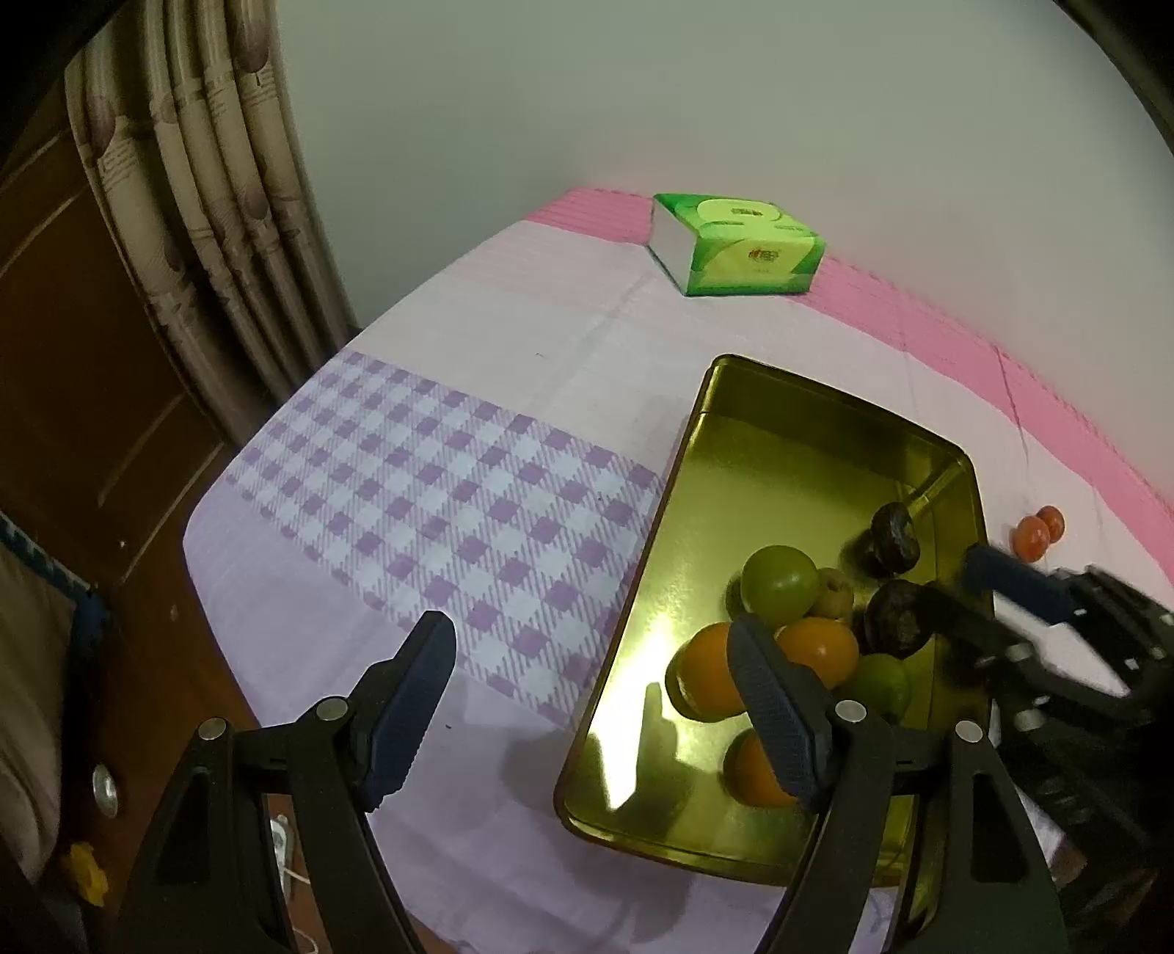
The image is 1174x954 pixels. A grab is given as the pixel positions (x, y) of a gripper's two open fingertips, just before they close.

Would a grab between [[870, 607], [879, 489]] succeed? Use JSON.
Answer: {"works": false, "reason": "blocked"}

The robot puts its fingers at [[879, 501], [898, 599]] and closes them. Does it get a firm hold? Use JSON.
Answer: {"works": false, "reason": "blocked"}

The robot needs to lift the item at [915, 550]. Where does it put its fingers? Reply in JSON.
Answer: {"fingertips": [[835, 544], [920, 533]]}

